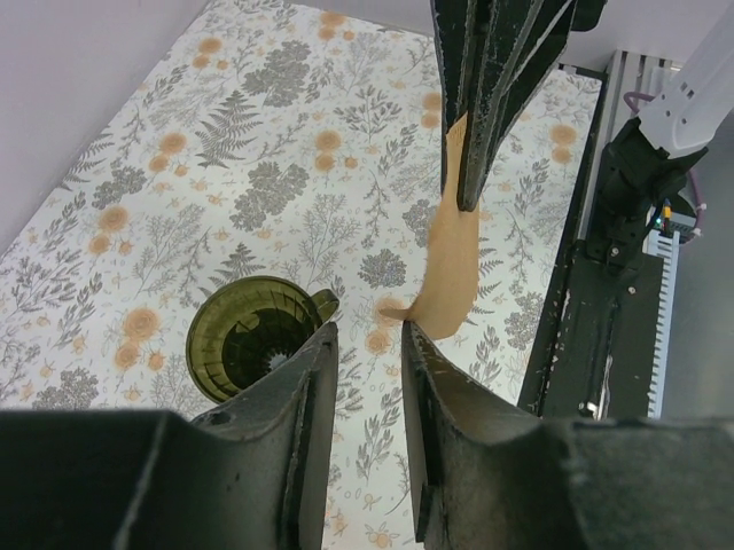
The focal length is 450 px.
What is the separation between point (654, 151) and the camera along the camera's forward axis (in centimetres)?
49.2

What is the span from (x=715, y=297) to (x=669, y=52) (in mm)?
427

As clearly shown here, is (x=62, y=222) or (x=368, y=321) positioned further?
(x=62, y=222)

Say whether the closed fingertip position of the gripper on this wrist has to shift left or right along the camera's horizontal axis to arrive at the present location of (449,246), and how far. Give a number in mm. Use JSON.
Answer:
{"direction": "right", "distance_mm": 28}

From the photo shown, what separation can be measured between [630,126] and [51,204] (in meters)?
0.777

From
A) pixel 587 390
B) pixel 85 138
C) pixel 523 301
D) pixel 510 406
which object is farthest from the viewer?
pixel 85 138

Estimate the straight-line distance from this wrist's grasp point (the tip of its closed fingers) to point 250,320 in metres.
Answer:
0.262

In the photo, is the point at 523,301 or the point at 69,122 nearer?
the point at 523,301

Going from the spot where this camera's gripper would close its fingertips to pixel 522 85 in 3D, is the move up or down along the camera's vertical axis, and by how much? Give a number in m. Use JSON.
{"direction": "up", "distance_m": 0.091}

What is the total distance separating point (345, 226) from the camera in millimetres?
618

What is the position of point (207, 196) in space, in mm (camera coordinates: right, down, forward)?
(-240, -115, 644)

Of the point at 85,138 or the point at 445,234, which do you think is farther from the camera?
the point at 85,138

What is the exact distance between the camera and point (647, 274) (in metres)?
0.575

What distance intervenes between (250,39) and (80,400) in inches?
24.74

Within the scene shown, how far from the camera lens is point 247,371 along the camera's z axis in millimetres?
387

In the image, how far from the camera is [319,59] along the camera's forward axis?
75.4cm

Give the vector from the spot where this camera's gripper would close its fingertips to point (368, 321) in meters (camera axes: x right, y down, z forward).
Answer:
(-0.005, 0.037, 0.413)

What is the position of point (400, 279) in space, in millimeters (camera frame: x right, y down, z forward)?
(35, 4, 584)

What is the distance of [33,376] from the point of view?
21.34 inches

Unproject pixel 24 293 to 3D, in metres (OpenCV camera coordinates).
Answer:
(-0.461, 0.023, 0.587)

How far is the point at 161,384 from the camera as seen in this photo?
53.5 cm

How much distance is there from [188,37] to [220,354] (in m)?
0.670

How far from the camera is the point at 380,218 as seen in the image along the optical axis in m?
0.622

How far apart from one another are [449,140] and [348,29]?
749mm

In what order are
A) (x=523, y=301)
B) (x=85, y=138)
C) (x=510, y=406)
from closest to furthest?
(x=510, y=406) < (x=523, y=301) < (x=85, y=138)

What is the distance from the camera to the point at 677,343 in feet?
1.770

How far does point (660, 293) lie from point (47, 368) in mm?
769
